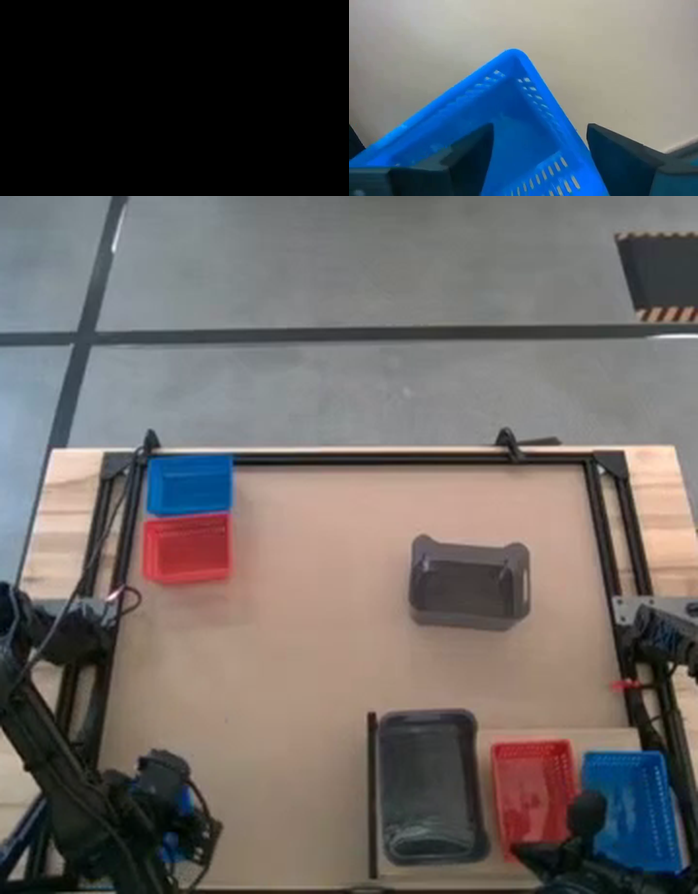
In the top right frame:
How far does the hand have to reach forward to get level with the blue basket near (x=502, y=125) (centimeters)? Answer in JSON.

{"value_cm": 4.2}

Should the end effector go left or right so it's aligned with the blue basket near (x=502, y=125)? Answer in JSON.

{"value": "left"}

